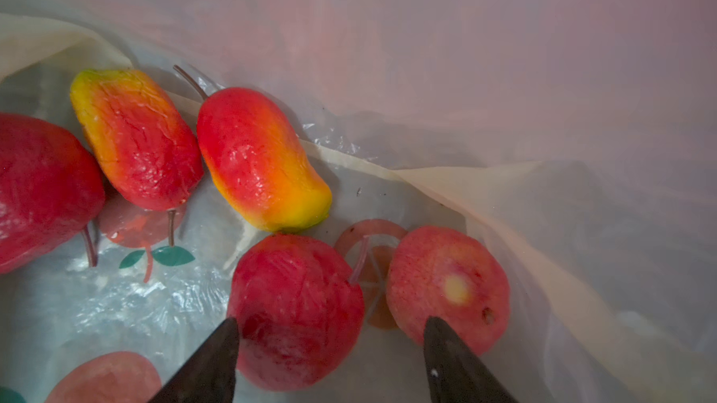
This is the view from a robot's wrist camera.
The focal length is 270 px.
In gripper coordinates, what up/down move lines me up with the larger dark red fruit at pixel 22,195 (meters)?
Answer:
The gripper's vertical error to the larger dark red fruit at pixel 22,195, expressed in its own frame, is 0.04 meters up.
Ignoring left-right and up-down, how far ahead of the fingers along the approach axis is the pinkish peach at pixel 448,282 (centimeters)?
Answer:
Approx. 3 centimeters.
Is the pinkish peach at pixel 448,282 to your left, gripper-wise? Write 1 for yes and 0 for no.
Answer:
0
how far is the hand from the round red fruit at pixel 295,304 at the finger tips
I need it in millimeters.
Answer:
Around 16 millimeters to the round red fruit at pixel 295,304.
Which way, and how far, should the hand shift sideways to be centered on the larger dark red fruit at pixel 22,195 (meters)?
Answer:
0.12 meters left to line up with the larger dark red fruit at pixel 22,195.
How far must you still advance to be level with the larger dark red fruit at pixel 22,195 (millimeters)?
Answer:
Roughly 25 millimeters ahead of the tips.
